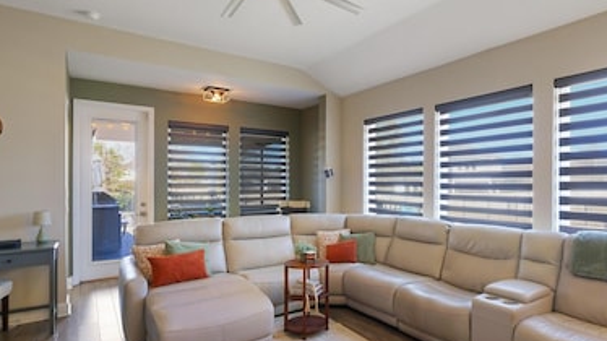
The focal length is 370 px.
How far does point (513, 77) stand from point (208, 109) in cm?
459

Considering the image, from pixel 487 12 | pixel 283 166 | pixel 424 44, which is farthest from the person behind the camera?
pixel 283 166

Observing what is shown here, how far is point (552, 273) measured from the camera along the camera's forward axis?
2.59 m

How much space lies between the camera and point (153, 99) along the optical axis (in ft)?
19.8

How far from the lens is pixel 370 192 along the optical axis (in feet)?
18.0

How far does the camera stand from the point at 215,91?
216 inches

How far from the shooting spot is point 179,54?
16.2 ft

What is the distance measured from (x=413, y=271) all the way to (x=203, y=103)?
13.9ft

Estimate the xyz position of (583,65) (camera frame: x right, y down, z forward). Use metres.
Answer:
(2.38, -0.89, 2.75)

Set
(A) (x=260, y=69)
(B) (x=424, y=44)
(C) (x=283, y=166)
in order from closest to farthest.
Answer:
(B) (x=424, y=44) < (A) (x=260, y=69) < (C) (x=283, y=166)

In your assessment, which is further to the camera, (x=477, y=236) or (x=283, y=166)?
(x=283, y=166)

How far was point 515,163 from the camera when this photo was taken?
3.35 m

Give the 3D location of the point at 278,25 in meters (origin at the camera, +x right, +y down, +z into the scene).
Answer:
(-0.19, -1.54, 4.16)

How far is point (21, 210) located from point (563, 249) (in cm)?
506

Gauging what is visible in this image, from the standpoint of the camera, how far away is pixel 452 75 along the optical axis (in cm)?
408

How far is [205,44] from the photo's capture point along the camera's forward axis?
16.1 ft

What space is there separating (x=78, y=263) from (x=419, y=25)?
5315mm

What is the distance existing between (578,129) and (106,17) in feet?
15.4

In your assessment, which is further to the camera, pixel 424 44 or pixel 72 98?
pixel 72 98

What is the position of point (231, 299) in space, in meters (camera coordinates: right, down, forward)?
(-0.54, 1.07, 3.18)

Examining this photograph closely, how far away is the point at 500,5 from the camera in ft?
10.0

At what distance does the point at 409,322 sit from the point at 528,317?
42.0 inches
